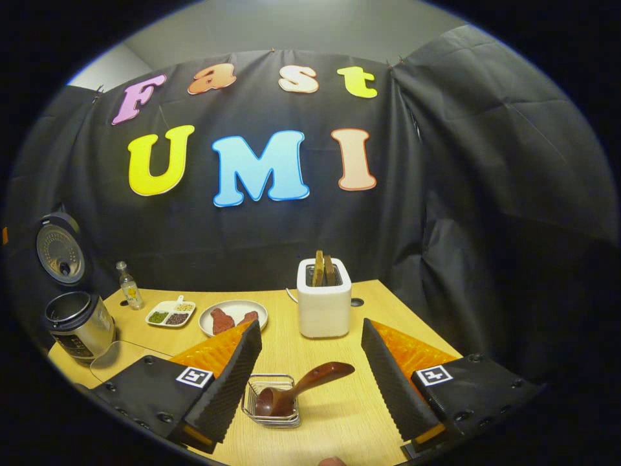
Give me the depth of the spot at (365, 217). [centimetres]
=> That's 81.2 centimeters.
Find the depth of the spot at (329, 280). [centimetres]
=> About 43.1 centimeters.
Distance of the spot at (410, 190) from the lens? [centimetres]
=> It's 81.5 centimeters away.
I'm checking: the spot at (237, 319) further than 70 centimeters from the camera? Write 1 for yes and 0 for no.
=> 0
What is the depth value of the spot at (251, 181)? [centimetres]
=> 71.4 centimeters.
